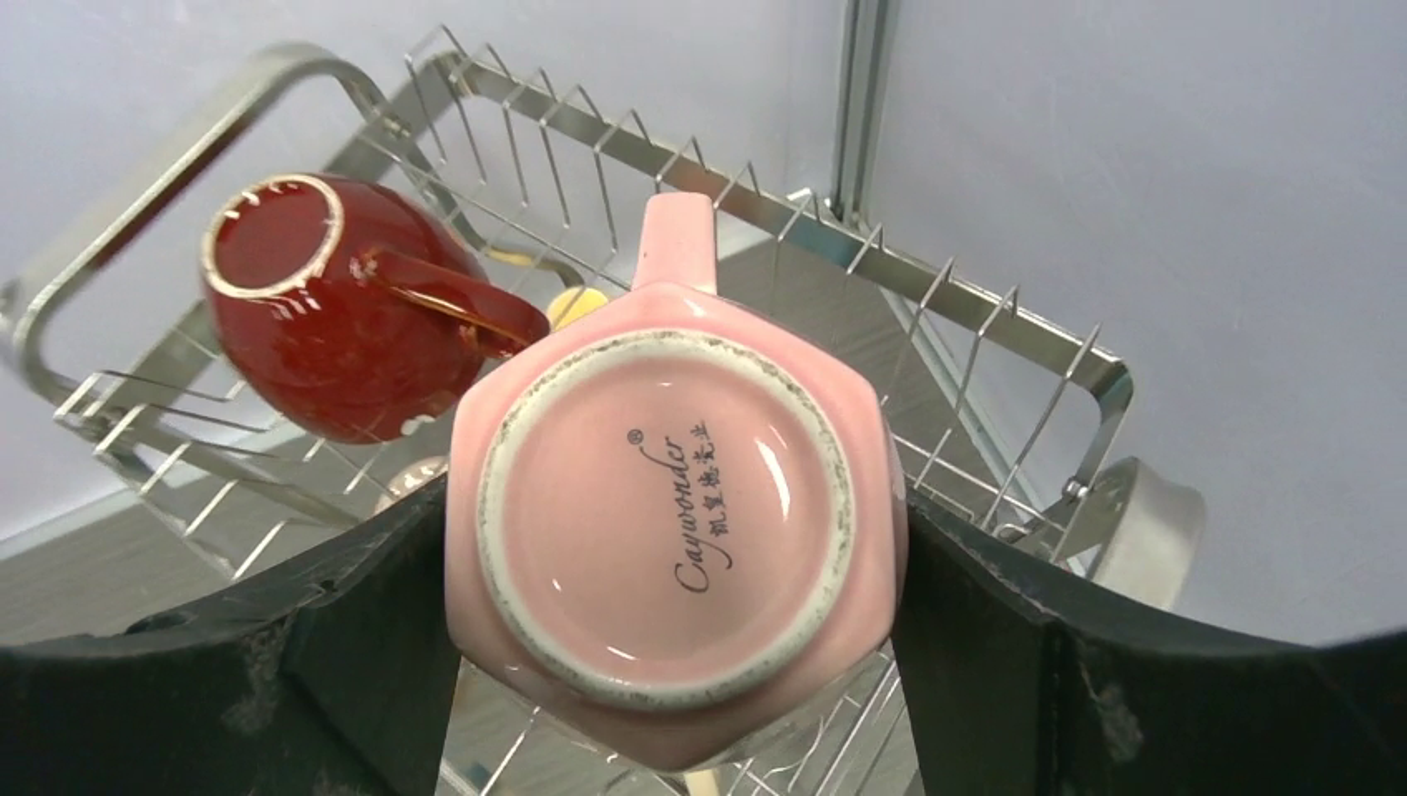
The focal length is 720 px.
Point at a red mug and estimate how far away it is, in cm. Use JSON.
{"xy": [364, 315], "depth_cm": 27.0}
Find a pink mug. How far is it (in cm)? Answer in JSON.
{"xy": [676, 531], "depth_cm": 9.4}
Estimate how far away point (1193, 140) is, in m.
0.343
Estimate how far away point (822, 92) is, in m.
0.629
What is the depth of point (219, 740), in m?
0.064
